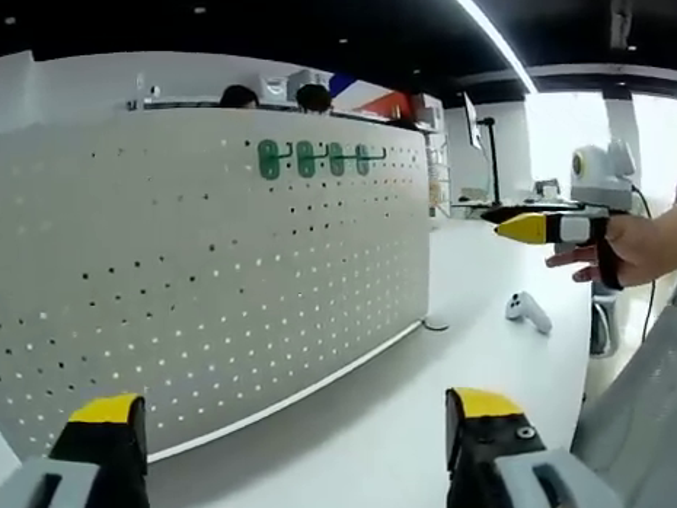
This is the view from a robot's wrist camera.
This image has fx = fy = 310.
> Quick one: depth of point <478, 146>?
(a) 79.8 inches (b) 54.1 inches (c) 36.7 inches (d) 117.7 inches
(a) 79.8 inches
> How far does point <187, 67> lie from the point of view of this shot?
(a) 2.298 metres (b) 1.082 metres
(a) 2.298 metres
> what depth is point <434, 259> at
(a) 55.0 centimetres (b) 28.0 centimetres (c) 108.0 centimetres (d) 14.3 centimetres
(c) 108.0 centimetres
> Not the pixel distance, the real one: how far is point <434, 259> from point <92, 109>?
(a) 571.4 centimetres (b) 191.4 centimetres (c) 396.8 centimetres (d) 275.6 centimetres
(d) 275.6 centimetres
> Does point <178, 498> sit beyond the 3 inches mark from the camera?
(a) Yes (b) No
(a) Yes
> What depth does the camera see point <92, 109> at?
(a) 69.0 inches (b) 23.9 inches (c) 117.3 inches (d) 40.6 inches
(a) 69.0 inches
